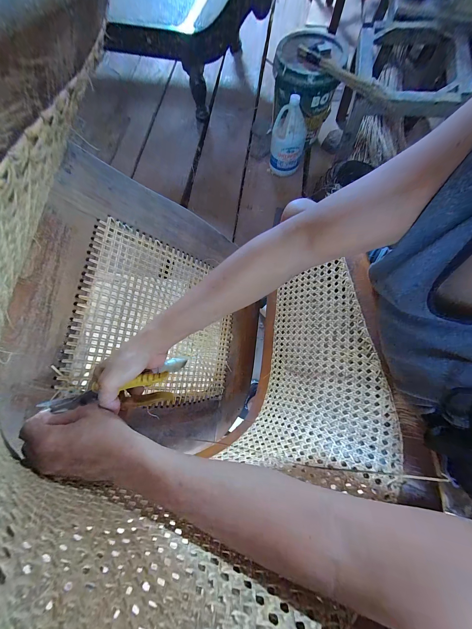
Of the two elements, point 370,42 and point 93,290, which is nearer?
point 93,290

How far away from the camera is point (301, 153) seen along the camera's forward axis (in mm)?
965

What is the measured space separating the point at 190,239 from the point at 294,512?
0.506m

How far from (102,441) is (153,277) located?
0.970 ft

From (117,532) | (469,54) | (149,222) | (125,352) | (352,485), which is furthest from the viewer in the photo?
(469,54)

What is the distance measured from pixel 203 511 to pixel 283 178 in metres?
1.255

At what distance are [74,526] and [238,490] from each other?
5.67 inches

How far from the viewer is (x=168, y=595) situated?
16.5cm

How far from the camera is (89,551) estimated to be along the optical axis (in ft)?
0.547

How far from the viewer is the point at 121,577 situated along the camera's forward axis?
0.161 metres

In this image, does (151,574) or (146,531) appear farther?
(146,531)

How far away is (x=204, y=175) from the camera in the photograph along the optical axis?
4.037 feet

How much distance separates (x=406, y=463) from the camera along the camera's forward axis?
334 mm

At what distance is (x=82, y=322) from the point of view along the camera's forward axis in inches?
14.02

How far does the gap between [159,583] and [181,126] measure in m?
1.585

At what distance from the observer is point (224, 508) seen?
213 mm

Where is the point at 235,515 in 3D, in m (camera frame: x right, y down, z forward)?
(-0.001, 0.191, 0.209)

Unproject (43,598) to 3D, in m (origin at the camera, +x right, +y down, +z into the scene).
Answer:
(-0.101, 0.148, 0.115)

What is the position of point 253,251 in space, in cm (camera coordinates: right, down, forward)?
(2.3, -8.1, 28.4)

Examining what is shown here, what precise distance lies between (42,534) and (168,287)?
381mm

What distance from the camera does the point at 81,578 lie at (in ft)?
0.468

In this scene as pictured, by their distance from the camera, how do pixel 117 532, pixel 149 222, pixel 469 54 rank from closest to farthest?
pixel 117 532, pixel 149 222, pixel 469 54
